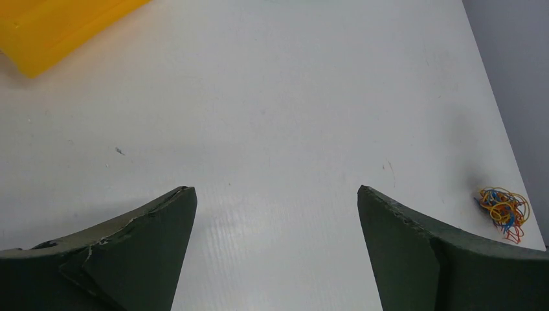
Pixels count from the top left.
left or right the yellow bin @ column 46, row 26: left
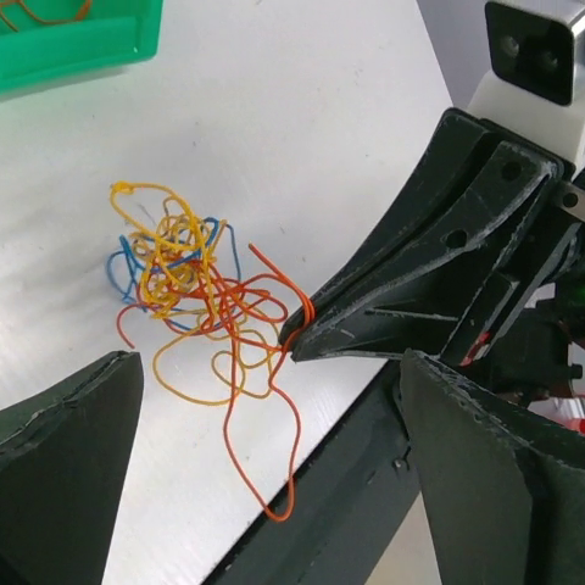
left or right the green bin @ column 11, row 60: left
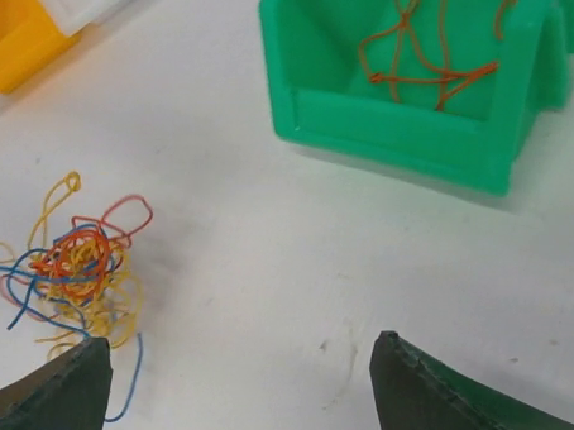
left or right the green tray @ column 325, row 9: right
